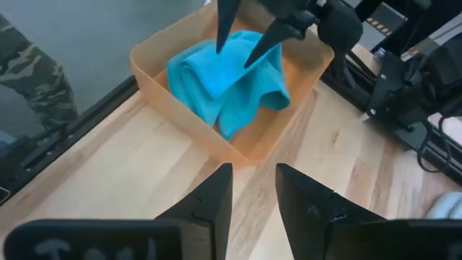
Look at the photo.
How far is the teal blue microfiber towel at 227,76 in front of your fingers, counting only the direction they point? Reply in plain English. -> The forward offset of the teal blue microfiber towel at 227,76 from the gripper's fingertips along the approach axis is 8.3 in.
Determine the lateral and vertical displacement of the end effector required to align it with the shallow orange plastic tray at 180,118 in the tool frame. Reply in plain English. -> The sideways and vertical offset from the gripper's axis to the shallow orange plastic tray at 180,118 is 2.8 in left and 1.0 in down.
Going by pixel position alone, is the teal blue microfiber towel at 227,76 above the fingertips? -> Yes.
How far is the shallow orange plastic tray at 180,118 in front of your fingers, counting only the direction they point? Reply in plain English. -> The forward offset of the shallow orange plastic tray at 180,118 from the gripper's fingertips along the approach axis is 6.5 in.
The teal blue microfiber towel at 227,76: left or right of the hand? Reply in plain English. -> To line up with the teal blue microfiber towel at 227,76, the gripper must shift left.
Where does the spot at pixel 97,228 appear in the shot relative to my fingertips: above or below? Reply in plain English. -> In the shot, the spot at pixel 97,228 is below the fingertips.
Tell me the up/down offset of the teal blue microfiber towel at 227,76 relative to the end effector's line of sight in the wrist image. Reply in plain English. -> In the gripper's frame, the teal blue microfiber towel at 227,76 sits relative to its pointing line, up or down, at 0.7 in up.
